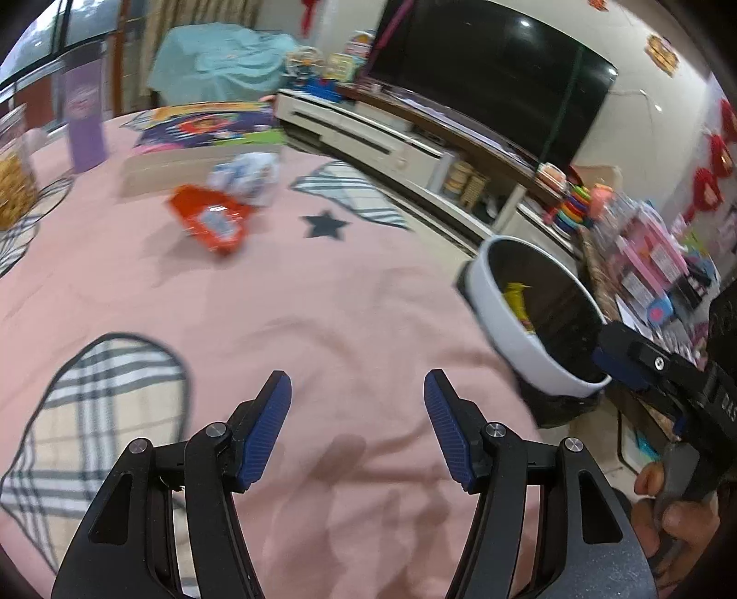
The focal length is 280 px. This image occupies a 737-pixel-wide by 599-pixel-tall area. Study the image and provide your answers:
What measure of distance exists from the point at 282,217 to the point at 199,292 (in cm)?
10.9

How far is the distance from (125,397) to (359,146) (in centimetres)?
148.9

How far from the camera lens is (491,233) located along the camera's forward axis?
1.16m

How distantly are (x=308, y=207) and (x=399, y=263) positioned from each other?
10.6 cm

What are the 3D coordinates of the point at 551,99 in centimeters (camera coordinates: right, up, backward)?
(84.4, 87.6, -75.3)

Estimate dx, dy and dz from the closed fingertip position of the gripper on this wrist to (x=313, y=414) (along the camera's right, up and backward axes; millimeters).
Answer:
(-22, -26, -16)

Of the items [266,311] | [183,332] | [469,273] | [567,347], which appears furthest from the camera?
[567,347]

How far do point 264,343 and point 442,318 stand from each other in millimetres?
132

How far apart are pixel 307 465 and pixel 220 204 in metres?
0.19

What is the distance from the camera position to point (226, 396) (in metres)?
0.14

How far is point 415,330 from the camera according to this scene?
0.661 feet

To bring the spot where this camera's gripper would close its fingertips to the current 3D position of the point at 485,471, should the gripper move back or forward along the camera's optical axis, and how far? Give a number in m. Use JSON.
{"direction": "back", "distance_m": 0.068}

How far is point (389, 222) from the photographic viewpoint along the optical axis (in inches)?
11.08

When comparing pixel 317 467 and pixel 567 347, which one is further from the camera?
pixel 567 347

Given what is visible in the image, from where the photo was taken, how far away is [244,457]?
0.07m

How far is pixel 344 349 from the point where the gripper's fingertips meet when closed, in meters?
0.05

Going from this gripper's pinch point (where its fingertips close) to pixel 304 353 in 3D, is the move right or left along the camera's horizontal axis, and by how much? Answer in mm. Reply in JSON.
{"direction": "left", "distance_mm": 31}

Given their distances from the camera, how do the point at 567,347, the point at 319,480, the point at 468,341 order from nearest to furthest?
the point at 319,480, the point at 468,341, the point at 567,347

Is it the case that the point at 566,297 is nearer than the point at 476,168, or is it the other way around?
the point at 566,297

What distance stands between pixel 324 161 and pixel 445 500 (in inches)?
15.62

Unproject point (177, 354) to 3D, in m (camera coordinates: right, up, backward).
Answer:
(-0.106, -0.031, -0.144)

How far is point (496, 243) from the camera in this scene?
0.918 feet

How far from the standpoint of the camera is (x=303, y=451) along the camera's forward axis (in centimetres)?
13.1

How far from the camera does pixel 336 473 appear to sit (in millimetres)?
129

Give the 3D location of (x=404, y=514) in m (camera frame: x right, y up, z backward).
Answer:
(0.027, -0.114, -0.121)

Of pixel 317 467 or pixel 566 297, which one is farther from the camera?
pixel 566 297

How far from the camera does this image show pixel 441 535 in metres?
0.12
